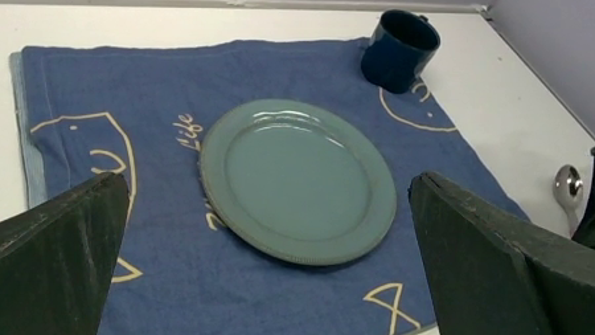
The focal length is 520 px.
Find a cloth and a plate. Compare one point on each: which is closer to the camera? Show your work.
Cloth: at (208, 318), depth ≈ 43.3 cm
Plate: at (292, 176), depth ≈ 56.5 cm
Compare the depths: 43.3 < 56.5
Answer: cloth
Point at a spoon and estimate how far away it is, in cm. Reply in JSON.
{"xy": [569, 180], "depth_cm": 67.6}
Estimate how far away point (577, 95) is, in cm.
89.5
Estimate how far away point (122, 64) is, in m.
0.614
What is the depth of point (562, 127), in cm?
80.2
